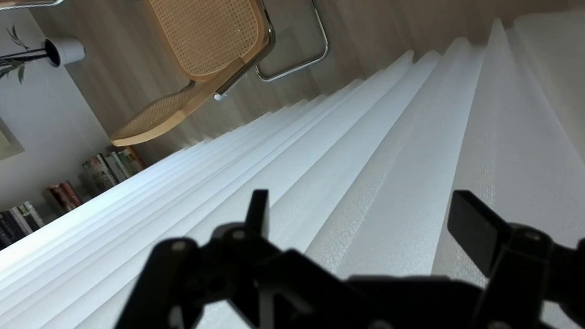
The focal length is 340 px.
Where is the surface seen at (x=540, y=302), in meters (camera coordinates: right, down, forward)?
(0.058, 0.032, 0.079)

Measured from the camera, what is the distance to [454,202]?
15.5cm

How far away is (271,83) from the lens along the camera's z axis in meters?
1.606

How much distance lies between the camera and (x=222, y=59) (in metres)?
1.160

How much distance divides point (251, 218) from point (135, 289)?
49 millimetres

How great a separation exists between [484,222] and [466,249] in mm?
20

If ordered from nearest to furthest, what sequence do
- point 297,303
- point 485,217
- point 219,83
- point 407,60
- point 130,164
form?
point 297,303 → point 485,217 → point 219,83 → point 407,60 → point 130,164

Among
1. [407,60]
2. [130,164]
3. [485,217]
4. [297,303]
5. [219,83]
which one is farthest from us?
[130,164]

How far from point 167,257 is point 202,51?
3.969 ft

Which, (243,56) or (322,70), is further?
(322,70)

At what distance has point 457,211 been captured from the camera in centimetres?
15.2

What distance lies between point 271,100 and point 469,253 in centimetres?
156.2

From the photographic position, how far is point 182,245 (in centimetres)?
10.7

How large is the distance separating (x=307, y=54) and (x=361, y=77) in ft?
0.865

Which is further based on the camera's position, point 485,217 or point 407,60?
point 407,60

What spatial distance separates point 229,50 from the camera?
1130 millimetres

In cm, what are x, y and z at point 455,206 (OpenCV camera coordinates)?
(7.4, 1.9, 15.4)

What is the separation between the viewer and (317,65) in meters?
1.457

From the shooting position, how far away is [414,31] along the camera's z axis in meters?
1.222

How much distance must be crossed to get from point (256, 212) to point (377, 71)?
52.08 inches

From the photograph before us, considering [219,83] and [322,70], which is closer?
[219,83]

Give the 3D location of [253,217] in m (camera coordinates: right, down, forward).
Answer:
(-0.016, 0.020, 0.131)

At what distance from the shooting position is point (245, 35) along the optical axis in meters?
1.075
